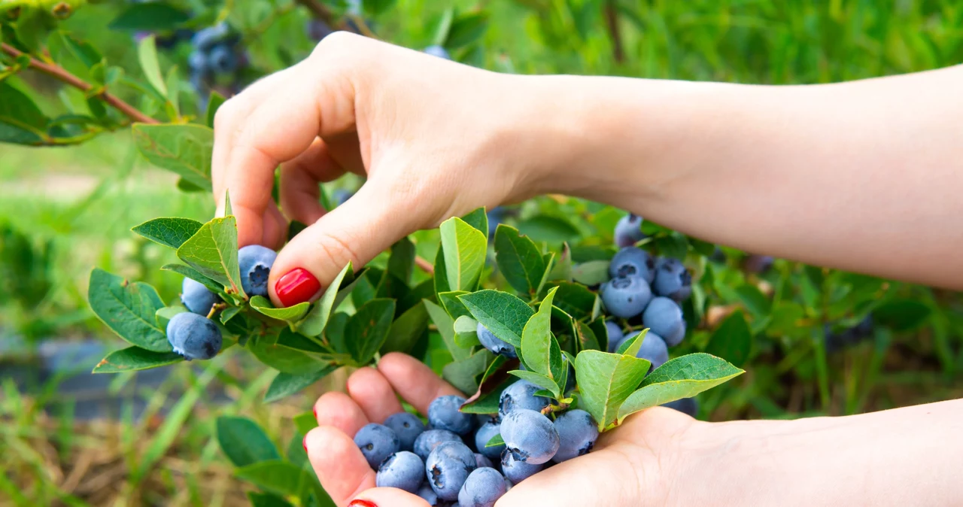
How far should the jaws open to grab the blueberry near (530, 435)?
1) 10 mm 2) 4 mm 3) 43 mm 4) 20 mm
4) 20 mm
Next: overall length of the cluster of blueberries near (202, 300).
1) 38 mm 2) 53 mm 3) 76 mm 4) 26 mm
2) 53 mm
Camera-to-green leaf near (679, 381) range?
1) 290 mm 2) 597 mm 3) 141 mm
1) 290 mm
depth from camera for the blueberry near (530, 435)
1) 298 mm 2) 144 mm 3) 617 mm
1) 298 mm
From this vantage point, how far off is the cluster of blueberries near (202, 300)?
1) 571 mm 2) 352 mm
2) 352 mm
